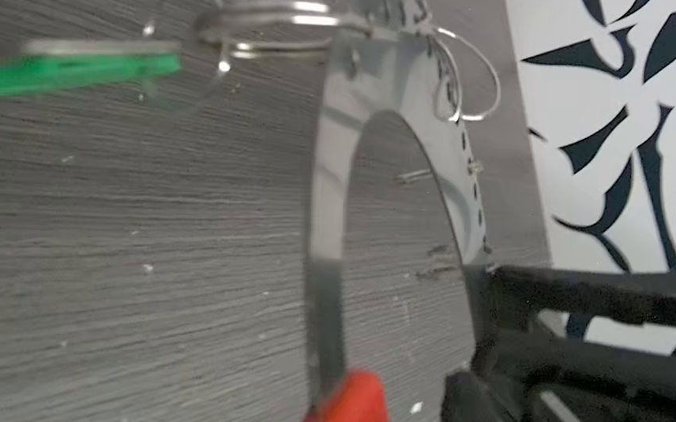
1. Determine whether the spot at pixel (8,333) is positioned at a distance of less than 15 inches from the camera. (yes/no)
Yes
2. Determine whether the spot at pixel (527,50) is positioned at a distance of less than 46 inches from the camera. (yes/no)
Yes
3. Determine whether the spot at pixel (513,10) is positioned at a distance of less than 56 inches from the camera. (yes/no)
Yes
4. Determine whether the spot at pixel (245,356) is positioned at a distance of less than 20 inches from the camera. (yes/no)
Yes
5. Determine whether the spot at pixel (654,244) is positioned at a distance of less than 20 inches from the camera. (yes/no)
No
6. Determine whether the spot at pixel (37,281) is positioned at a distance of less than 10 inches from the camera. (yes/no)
Yes
